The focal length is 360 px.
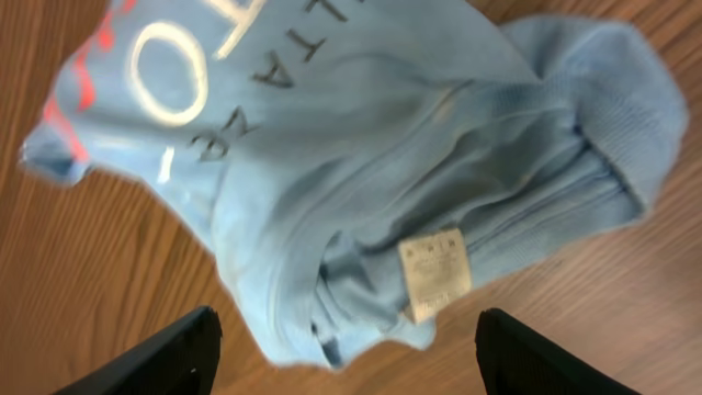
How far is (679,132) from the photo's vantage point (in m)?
0.14

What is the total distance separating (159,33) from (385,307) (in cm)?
14.4

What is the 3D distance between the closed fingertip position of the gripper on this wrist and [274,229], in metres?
0.07

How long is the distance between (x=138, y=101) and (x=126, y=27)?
0.088ft

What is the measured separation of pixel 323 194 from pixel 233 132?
0.143 feet

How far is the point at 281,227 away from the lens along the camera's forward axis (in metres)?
0.15

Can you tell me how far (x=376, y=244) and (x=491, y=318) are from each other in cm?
7.6

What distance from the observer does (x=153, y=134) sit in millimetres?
144

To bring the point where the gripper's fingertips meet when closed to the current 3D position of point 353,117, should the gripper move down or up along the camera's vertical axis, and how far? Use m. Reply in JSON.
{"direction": "up", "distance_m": 0.066}

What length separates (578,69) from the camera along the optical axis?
0.14 meters

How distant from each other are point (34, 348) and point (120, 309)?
0.400 feet

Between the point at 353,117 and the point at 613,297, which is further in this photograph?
the point at 613,297

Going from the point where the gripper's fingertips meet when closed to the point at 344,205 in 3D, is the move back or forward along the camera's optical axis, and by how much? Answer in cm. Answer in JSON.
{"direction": "forward", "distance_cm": 5.4}

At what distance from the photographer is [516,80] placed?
143mm

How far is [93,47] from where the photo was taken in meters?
0.14

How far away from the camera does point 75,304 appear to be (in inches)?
11.13

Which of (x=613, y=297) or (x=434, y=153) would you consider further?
(x=613, y=297)

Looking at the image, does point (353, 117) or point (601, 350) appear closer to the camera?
point (353, 117)

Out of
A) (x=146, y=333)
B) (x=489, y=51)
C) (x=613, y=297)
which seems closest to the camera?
(x=489, y=51)

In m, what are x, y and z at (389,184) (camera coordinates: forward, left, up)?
(0.148, -0.018, 0.005)

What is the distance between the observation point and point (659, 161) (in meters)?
0.14

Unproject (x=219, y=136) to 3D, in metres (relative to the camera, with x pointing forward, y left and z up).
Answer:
(0.142, 0.051, 0.024)

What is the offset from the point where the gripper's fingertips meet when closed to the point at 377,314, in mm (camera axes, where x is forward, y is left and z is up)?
(67, -14, -19)

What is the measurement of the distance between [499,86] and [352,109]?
6.1cm

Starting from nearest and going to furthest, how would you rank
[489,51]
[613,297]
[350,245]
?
[489,51]
[350,245]
[613,297]

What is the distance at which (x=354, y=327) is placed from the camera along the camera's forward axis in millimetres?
170

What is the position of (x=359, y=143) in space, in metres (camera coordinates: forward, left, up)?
(0.142, -0.005, 0.021)
